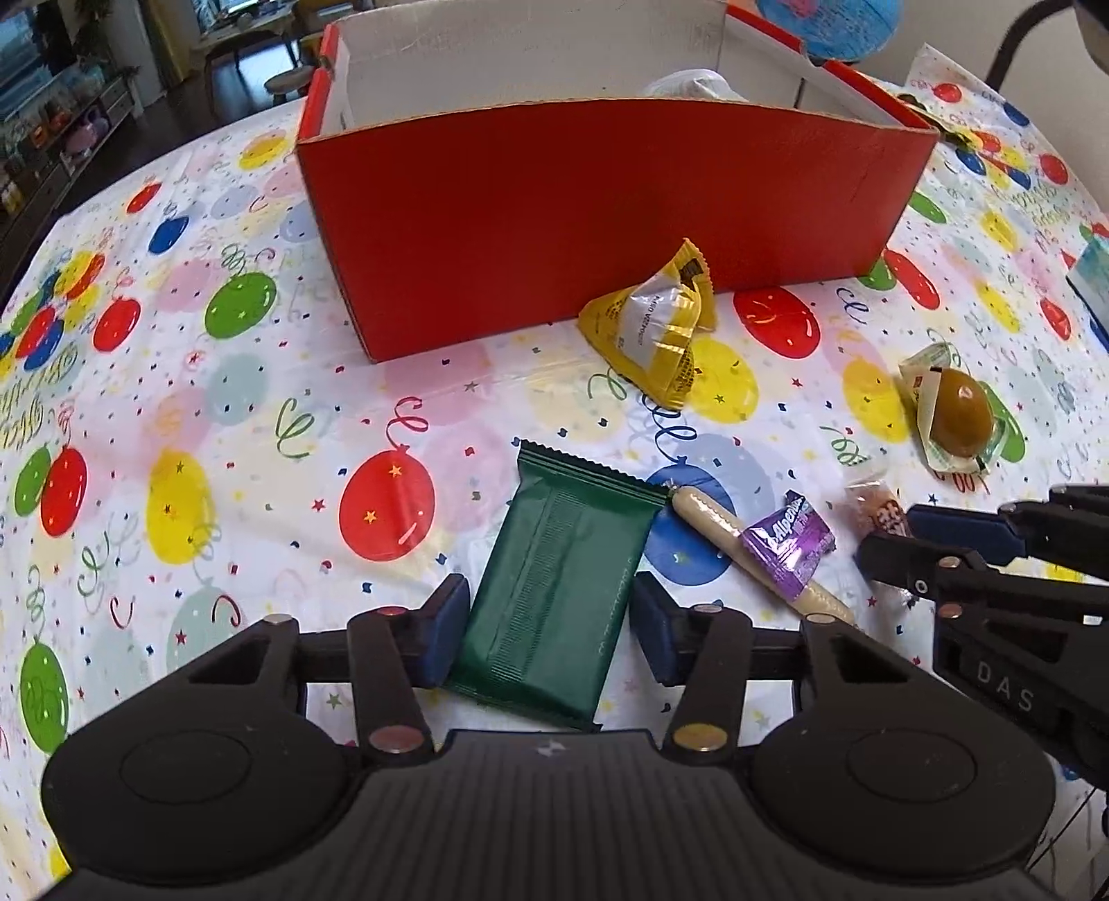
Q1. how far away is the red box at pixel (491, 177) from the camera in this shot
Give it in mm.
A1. The camera is 145 millimetres from the red box at pixel (491, 177).

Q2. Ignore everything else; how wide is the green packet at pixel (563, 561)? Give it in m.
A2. Just about 0.043 metres.

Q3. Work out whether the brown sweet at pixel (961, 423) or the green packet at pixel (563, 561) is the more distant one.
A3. It's the brown sweet.

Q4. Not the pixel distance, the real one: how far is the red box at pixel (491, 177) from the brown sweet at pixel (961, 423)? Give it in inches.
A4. Somewhere around 8.6 inches.

